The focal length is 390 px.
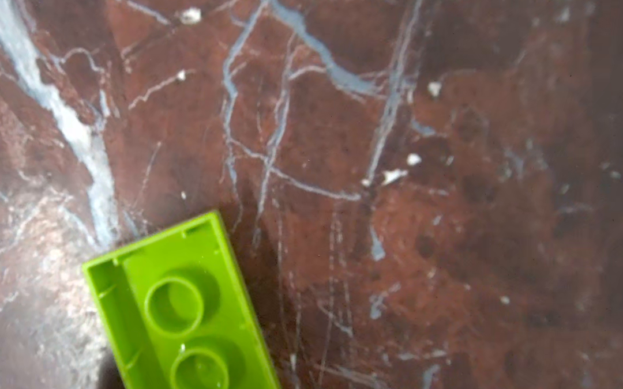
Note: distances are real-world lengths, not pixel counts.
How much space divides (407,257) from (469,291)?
16mm

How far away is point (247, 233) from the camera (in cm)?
9.5

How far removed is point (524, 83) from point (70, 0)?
107 millimetres

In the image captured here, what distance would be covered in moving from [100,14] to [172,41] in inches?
0.75

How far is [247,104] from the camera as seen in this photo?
0.093 metres

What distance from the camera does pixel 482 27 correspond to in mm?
100

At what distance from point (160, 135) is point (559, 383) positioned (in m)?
0.109

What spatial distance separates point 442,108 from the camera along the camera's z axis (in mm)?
100

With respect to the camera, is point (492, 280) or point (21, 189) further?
point (492, 280)

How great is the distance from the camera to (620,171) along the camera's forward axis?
10.7cm

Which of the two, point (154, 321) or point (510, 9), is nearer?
point (154, 321)

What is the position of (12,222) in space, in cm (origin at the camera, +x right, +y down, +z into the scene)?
(-7.6, 0.7, 8.5)

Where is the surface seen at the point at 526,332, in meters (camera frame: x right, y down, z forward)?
(0.048, 0.030, 0.107)

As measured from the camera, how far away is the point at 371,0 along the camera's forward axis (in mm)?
96

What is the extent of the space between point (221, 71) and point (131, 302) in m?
0.056

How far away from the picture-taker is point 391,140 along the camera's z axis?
0.099 m

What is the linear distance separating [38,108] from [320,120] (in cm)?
7.0

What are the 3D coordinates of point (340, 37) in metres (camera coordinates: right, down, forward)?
(0.005, -0.034, 0.095)

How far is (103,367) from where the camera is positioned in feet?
0.300

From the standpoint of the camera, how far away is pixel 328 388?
10.1cm
